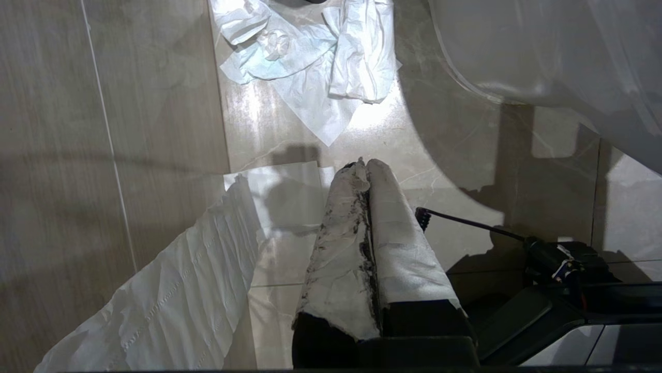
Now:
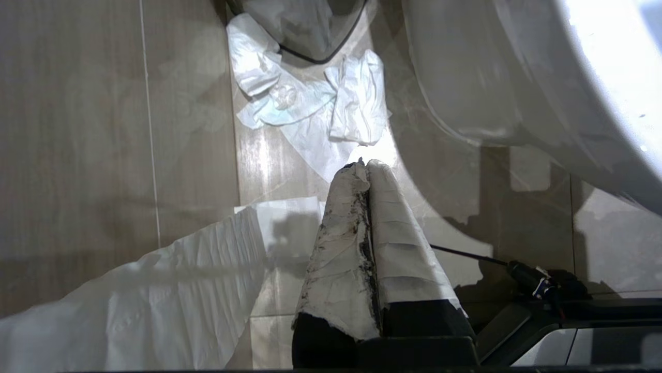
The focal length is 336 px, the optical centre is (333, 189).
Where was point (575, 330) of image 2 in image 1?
[602, 327]
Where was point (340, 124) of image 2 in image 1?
[341, 79]
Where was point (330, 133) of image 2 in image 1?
[329, 90]
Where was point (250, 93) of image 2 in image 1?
[234, 41]
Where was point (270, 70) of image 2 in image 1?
[256, 11]
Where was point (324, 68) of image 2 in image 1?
[321, 8]
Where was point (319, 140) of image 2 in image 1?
[317, 96]
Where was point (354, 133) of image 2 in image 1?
[357, 90]
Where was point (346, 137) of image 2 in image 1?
[348, 94]
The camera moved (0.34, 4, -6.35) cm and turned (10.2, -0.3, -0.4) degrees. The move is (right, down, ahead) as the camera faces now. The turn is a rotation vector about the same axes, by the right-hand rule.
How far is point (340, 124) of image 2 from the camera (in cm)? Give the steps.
In image 1: (341, 79)
Lens distortion: small
Without the rotation = (341, 79) rotated by (-10.2, 0.3, 0.4) degrees = (343, 142)
Disparity in y = 142 - 124 = 18 px
Pixels from centre = 142 - 189 = -47 px
Depth = (focal length * move down - pixels from centre * move ahead) / disparity = (336 * 4 - (-47) * (-6.35)) / 18 = (1344 - 298.45) / 18 = 1045.55 / 18 = 58.1 cm
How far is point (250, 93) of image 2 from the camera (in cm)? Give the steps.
In image 1: (234, 41)
Lens distortion: small
Without the rotation = (234, 41) rotated by (-10.2, 0.3, 0.4) degrees = (242, 107)
Disparity in y = 107 - 93 = 14 px
Pixels from centre = 107 - 189 = -82 px
Depth = (focal length * move down - pixels from centre * move ahead) / disparity = (336 * 4 - (-82) * (-6.35)) / 14 = (1344 - 520.7) / 14 = 823.3 / 14 = 58.8 cm
